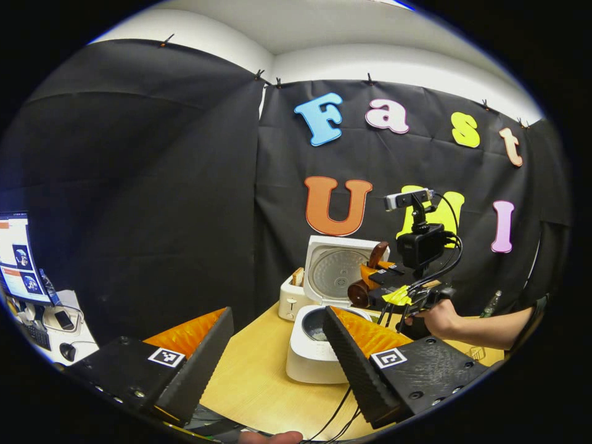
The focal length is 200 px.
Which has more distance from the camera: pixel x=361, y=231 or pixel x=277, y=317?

pixel x=361, y=231

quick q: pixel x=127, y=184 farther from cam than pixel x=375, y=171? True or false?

False

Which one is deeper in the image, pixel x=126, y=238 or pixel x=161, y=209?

pixel x=161, y=209

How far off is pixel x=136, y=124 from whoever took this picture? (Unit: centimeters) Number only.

40.3

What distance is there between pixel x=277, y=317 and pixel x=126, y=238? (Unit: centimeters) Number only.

60.6

